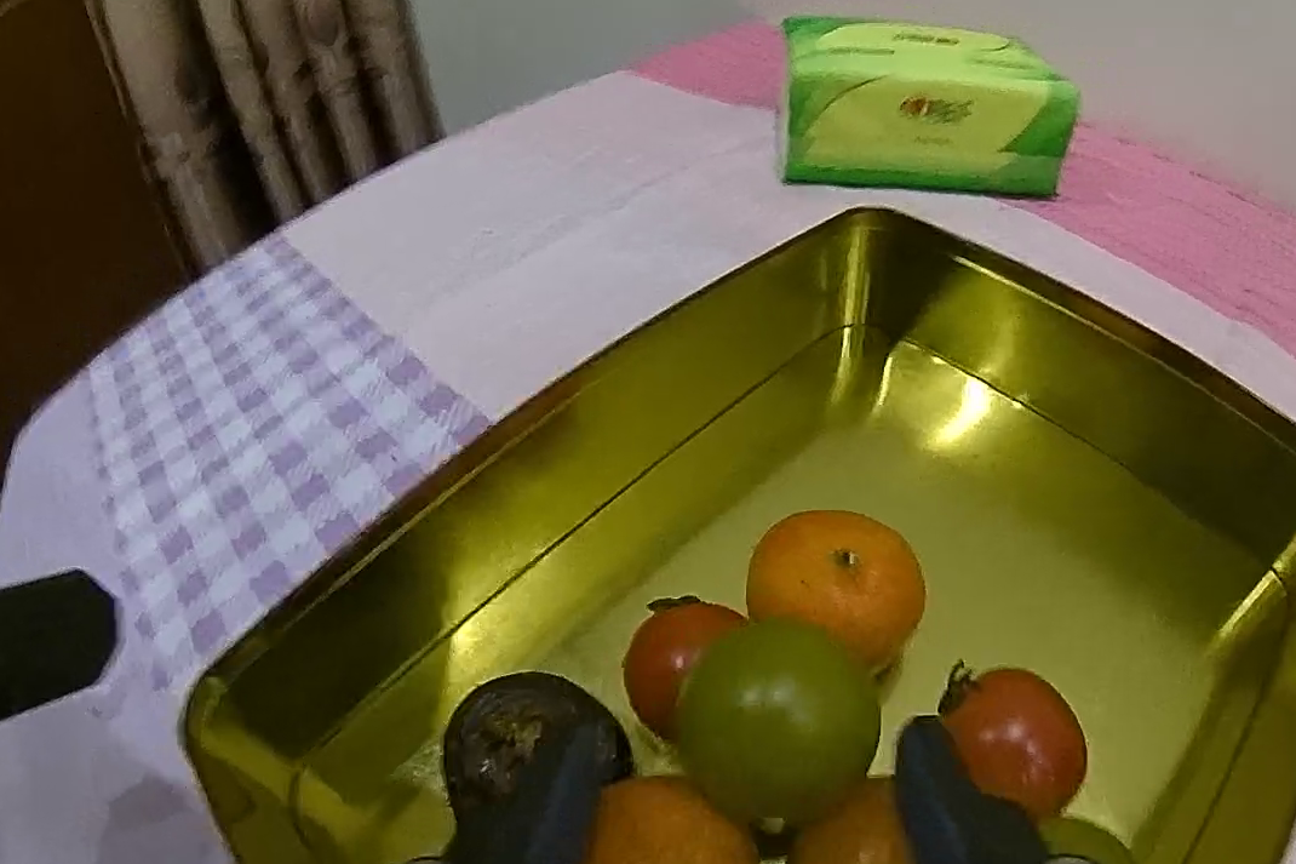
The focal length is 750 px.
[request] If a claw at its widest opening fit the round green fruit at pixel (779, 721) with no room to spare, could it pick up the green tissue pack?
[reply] no
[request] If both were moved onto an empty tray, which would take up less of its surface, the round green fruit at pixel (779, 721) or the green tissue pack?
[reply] the round green fruit
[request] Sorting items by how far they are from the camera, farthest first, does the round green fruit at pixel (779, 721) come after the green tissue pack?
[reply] yes
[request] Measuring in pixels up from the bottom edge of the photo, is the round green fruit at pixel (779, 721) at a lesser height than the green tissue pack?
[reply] yes
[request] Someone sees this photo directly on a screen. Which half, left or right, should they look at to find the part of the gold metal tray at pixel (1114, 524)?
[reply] right
